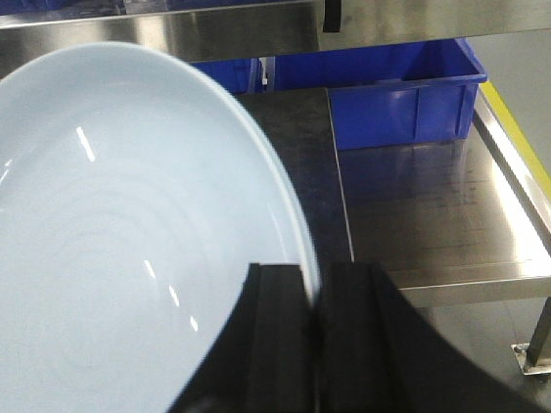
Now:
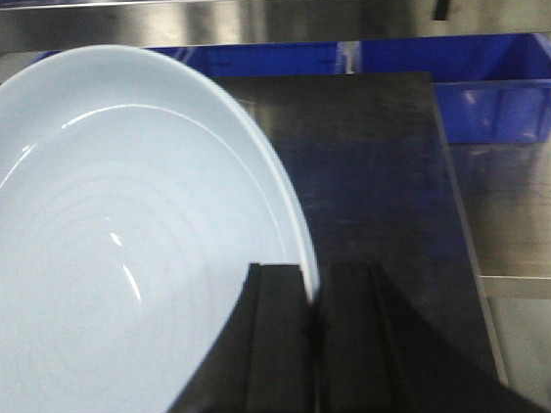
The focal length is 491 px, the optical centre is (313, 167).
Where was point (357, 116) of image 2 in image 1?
hidden
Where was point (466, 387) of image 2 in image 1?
on the gripper
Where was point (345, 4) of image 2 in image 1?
[229, 19]
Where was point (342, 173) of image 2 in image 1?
hidden
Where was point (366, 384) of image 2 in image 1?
on the gripper
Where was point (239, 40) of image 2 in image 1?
hidden
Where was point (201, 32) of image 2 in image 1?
hidden
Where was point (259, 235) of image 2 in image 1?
moved
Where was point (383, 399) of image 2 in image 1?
on the gripper
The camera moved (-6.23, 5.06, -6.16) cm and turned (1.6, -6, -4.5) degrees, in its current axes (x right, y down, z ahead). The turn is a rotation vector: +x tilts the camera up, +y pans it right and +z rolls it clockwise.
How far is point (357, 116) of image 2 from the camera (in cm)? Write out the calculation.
In image 1: hidden, so can't triangulate
Estimated depth ≈ 55.1 cm
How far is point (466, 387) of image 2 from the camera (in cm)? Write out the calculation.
In image 1: it moves with the camera, so can't triangulate
Estimated depth ≈ 7.0 cm
